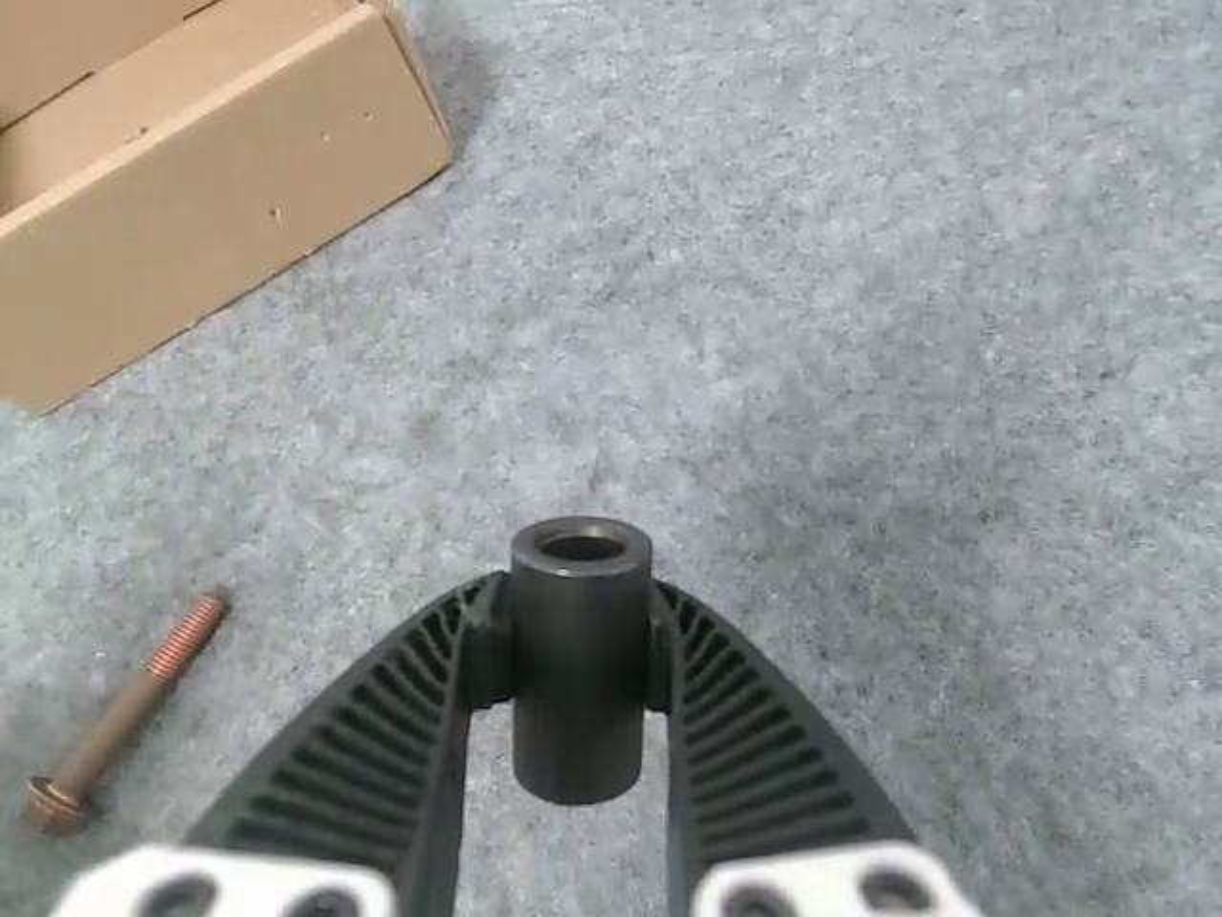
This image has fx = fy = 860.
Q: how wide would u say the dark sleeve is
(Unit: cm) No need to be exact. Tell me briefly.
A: The width across the dark sleeve works out to 2 centimetres.
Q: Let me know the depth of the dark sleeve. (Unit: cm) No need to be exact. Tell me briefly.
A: The distance between the lens and the dark sleeve is 12 centimetres.
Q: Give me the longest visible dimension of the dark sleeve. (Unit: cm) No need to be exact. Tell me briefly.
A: The length of the dark sleeve is about 4 centimetres.
